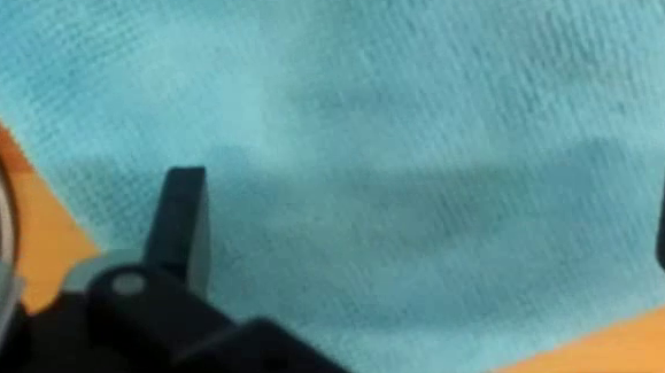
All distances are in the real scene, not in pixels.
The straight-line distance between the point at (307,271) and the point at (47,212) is 2.7 inches.
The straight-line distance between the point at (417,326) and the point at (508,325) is 0.9 inches.
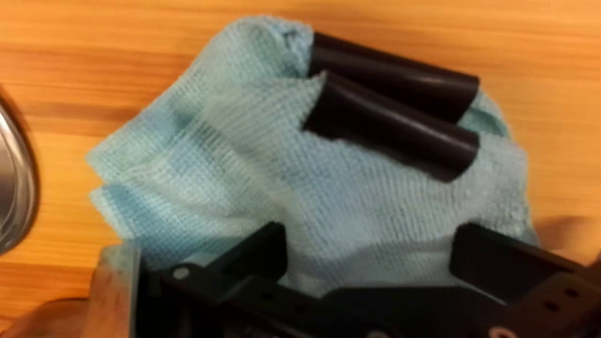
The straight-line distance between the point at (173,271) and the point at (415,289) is 2.7 inches.
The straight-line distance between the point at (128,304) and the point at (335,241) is 2.9 inches.
